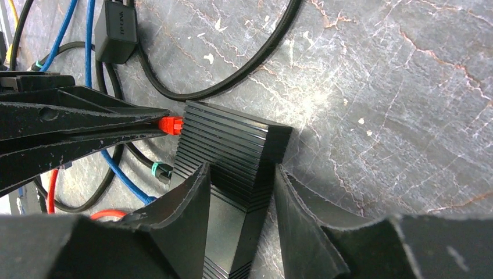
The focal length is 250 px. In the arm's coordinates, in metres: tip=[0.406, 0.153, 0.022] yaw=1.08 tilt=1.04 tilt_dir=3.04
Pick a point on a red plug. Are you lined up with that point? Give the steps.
Red plug: at (170, 124)
Going straight down, the gripper lands at: (243, 169)
Gap right in the image ~ -0.070 m
Gap up in the image ~ 0.032 m
Image right, in the arm's axes = (cos(yaw), sin(yaw)) = (cos(1.08), sin(1.08)) = (0.471, 0.882)
Image up, in the arm's axes = (-sin(yaw), cos(yaw)) = (-0.882, 0.471)
Move = gap right * image right + gap up * image up = -0.070 * (0.471, 0.882) + 0.032 * (-0.882, 0.471) = (-0.061, -0.047) m
Goal = tip + move = (0.406, 0.153) + (-0.061, -0.047) = (0.345, 0.106) m
Length of the move = sqrt((-0.061)**2 + (-0.047)**2) = 0.077 m
Lined up (within 0.02 m)? 0.077 >= 0.02, so no
